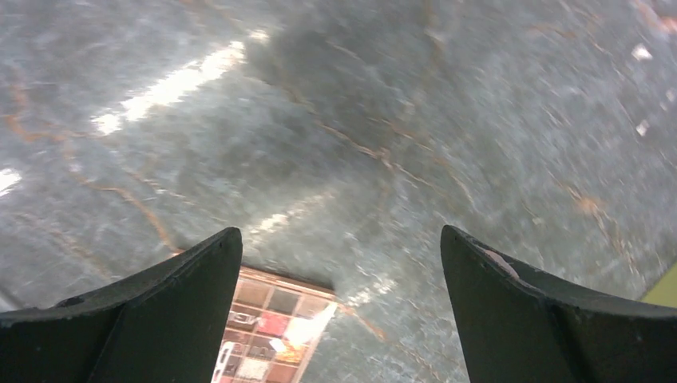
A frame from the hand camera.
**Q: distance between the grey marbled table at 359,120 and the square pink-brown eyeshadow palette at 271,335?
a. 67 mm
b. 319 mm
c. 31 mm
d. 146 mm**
d

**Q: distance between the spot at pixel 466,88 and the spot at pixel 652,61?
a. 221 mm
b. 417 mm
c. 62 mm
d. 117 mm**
d

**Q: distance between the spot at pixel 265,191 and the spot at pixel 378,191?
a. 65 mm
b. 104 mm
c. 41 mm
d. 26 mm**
a

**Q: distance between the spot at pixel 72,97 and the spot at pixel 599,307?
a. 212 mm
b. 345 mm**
a

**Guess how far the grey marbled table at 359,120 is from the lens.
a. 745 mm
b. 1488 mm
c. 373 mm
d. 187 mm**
d

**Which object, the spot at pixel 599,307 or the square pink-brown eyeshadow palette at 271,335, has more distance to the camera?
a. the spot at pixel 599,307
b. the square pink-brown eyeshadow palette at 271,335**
b

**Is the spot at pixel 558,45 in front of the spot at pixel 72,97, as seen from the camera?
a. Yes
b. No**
b

